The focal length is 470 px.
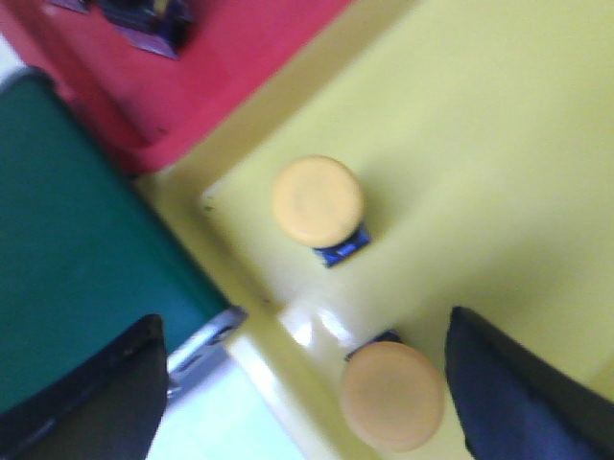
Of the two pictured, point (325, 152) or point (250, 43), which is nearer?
point (325, 152)

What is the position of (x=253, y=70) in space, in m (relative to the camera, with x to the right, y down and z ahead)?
(-0.027, -0.080, 0.257)

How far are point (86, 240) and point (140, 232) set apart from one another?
2.4 cm

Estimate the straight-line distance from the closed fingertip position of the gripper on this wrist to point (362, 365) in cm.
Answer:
6.4

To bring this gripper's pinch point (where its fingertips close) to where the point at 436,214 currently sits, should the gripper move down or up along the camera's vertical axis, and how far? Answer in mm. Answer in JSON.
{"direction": "up", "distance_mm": 34}

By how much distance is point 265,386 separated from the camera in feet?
0.754

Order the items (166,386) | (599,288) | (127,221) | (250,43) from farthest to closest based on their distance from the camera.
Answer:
(250,43), (599,288), (127,221), (166,386)

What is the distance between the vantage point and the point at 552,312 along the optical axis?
0.781ft

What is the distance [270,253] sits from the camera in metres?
0.267

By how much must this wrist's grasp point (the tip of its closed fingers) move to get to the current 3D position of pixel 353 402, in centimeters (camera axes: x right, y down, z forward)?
(1.5, 3.4, 5.4)

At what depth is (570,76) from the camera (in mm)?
258

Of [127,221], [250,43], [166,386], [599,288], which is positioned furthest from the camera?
[250,43]

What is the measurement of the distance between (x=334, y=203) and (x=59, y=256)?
4.93 inches

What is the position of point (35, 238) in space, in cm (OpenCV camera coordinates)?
(-12.1, 0.9, 21.5)

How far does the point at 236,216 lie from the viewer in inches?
10.79

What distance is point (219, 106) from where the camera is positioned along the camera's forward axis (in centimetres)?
25.6

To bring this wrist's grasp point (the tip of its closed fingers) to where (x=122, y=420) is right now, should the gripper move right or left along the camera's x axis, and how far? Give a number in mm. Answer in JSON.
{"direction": "left", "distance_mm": 37}

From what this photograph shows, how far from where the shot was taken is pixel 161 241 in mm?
209

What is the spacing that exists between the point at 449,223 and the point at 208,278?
0.430 feet

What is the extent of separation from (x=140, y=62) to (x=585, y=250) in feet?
0.916

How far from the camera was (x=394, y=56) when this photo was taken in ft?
0.909

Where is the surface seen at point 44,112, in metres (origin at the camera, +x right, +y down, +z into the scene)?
(-0.123, -0.050, 0.226)

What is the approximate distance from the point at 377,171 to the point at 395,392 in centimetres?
13.2

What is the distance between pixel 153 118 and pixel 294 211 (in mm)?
148

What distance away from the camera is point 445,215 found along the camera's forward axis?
25.6 cm

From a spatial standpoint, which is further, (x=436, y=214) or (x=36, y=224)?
(x=436, y=214)

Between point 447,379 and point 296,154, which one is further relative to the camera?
point 296,154
